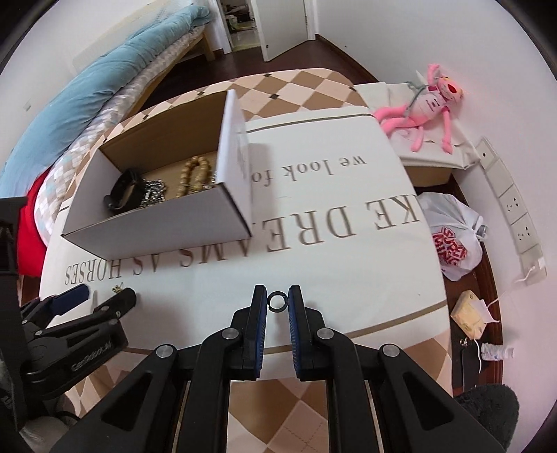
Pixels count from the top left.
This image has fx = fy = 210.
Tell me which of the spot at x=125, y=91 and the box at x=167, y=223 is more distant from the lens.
spot at x=125, y=91
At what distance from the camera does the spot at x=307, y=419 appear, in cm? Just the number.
11.3
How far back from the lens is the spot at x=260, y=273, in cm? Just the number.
16.4
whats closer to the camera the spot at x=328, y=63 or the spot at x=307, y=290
spot at x=307, y=290
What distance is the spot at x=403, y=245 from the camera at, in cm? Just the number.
15.6
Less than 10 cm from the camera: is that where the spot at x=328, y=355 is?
yep
